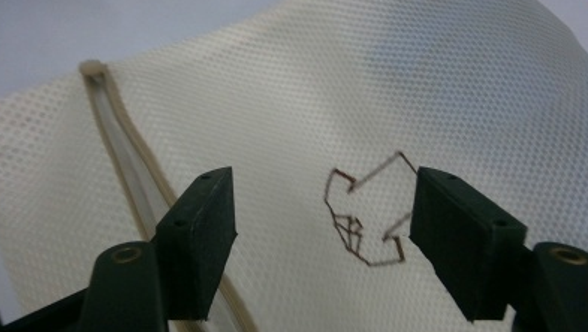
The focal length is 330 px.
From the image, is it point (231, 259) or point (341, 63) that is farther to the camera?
point (341, 63)

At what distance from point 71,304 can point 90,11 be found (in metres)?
0.190

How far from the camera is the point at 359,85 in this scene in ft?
0.642

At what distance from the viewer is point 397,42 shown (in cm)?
19.3

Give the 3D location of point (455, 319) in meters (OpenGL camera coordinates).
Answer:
(0.085, -0.081, -0.169)

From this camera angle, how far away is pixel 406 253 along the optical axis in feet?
0.575

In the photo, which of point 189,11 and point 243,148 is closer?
point 243,148

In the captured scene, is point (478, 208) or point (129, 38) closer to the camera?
point (478, 208)

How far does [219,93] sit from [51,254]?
0.374ft

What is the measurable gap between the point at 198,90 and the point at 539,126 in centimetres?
19.1

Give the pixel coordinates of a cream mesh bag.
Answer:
(443, 85)

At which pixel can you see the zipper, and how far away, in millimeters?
[130,150], 167 millimeters

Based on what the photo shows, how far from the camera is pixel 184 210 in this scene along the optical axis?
0.245ft

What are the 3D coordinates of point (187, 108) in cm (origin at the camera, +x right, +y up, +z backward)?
(-5.9, 3.2, -18.0)

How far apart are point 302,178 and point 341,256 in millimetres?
46

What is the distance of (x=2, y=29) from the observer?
0.582ft

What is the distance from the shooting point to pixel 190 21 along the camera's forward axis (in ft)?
0.664

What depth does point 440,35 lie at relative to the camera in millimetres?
189

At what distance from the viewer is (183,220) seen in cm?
7.0
